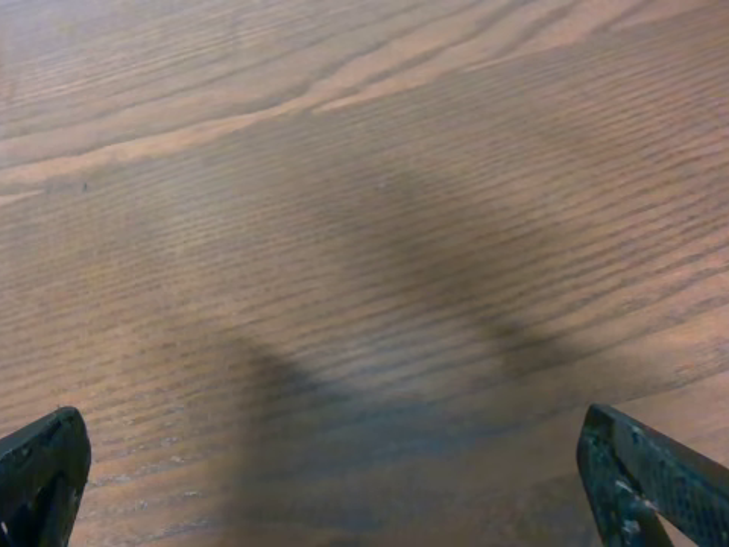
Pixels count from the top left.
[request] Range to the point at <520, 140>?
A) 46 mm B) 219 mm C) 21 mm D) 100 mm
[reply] B)
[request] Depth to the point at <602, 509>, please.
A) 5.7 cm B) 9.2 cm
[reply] B)
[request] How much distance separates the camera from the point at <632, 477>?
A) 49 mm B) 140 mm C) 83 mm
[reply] C)
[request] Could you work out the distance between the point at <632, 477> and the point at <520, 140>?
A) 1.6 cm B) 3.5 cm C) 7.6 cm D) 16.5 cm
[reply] D)
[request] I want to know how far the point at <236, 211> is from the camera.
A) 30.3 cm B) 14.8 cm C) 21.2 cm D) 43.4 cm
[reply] C)
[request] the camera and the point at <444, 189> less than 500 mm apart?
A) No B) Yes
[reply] B)
